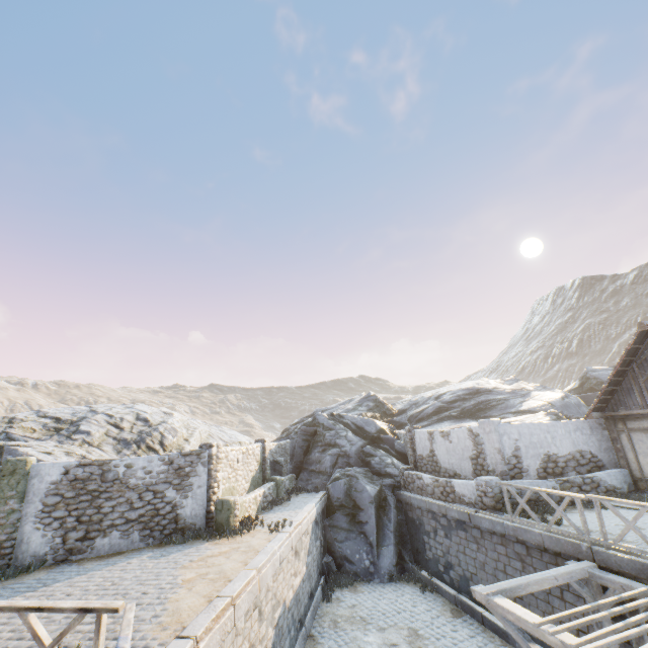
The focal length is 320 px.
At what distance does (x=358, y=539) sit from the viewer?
1602 cm

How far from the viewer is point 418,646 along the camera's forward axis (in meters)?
10.1

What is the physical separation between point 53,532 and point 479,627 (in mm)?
14256

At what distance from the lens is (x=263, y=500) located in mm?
15664

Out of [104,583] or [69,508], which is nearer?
[104,583]

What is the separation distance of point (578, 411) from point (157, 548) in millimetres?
27610

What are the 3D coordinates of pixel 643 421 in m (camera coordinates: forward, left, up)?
(12.10, -11.93, -3.65)

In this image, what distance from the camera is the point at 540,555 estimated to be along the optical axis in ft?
31.3

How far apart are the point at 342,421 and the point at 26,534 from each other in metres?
16.3

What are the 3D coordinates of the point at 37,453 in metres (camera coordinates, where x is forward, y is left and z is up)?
(12.98, 11.46, -5.17)

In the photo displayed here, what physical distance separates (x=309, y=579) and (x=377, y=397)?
18.5 m

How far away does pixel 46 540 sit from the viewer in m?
10.2

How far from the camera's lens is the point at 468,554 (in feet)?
40.0

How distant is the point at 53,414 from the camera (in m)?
20.3

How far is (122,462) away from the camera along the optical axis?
11.7 metres

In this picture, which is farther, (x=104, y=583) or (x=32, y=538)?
(x=32, y=538)

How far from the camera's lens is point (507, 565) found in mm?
10516

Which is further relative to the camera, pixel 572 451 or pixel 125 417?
pixel 125 417

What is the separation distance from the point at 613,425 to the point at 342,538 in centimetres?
1289

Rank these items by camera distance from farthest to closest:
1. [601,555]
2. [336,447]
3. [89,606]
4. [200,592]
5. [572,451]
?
[336,447] > [572,451] > [601,555] > [200,592] > [89,606]

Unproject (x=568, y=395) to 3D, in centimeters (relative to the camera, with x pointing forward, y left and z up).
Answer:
(2536, -1914, -559)

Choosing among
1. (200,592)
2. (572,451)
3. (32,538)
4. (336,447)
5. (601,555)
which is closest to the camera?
(200,592)

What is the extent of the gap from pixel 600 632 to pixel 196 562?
922 centimetres
